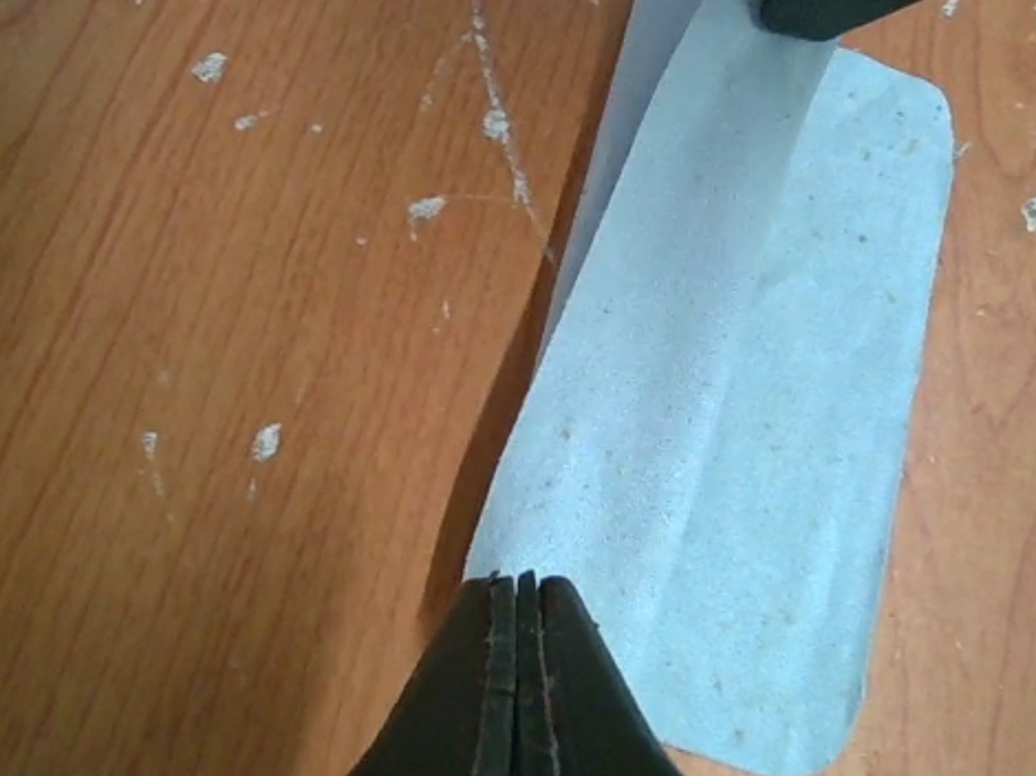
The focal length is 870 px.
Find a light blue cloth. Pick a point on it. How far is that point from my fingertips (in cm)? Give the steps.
Where the fingertips would meet: at (514, 633), depth ≈ 9.5 cm
Light blue cloth: at (708, 448), depth ≈ 14.9 cm
Ahead = object depth − fingertip depth = 14.9 − 9.5 = 5.4 cm
Right of the fingertips ≈ 3.4 cm
Down from the fingertips ≈ -1.2 cm
Straight-line distance = √(ahead² + right² + down²) = √(5.4² + 3.4² + (-1.2)²) = 6.5 cm
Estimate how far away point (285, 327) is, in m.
0.145
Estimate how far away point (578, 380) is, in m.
0.148
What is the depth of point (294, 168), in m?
0.152
